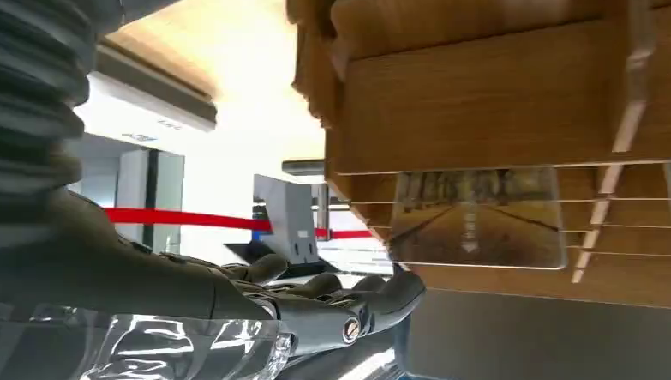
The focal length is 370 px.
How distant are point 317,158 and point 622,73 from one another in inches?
17.04

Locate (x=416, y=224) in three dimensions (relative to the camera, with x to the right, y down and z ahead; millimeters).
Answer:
(29, 12, 135)

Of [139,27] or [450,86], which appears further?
[139,27]

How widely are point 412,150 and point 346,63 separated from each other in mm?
51

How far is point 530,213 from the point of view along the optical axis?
4.82 inches

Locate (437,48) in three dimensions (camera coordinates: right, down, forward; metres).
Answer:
(0.041, -0.056, 0.147)

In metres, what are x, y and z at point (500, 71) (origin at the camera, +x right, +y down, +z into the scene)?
(0.061, -0.044, 0.136)

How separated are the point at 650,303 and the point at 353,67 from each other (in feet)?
0.733

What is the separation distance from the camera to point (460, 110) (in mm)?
140

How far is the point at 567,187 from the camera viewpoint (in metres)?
0.151

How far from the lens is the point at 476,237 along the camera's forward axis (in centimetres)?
12.6

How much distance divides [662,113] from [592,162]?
0.024 meters

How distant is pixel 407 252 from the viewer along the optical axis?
0.132 meters

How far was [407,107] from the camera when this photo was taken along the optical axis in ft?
0.487

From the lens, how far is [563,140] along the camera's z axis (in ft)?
0.409

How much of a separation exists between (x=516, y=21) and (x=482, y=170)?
55 mm

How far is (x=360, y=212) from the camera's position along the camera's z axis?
0.623 ft

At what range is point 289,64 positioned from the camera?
238 mm

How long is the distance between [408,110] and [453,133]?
2.1 centimetres

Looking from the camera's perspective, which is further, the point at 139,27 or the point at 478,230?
the point at 139,27
